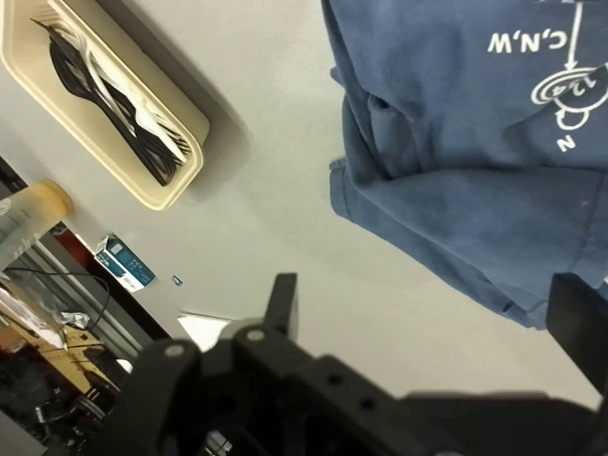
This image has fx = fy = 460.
Any idea how far the sleeve at [481, 215] is from the surface at [232, 91]?
9.8in

The surface at [365, 61] is how far from the camera?
9.4in

I want to know how far the surface at [521, 336] is from the camera.
16.3in

